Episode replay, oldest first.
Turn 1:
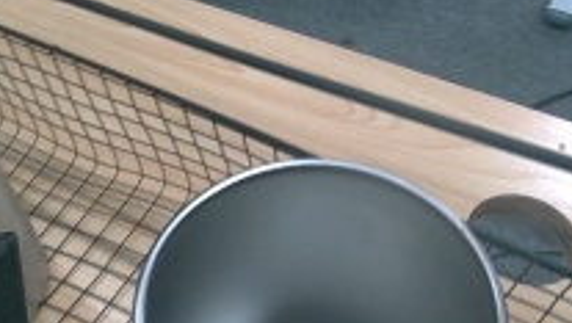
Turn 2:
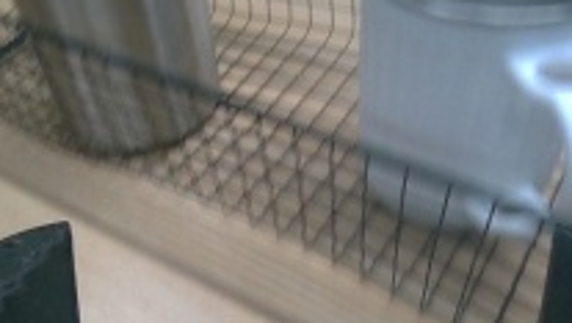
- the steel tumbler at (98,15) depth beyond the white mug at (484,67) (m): 0.061
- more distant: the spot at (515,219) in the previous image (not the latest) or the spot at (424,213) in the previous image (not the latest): spot at (515,219) in the previous image (not the latest)
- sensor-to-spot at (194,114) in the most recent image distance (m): 0.296
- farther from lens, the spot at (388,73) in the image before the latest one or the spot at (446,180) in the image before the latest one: spot at (388,73) in the image before the latest one
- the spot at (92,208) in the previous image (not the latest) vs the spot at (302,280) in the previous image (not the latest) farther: spot at (92,208) in the previous image (not the latest)
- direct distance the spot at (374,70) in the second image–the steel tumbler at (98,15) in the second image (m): 0.115
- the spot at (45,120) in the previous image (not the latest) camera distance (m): 0.324
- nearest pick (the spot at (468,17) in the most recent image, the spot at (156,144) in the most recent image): spot at (468,17) in the most recent image
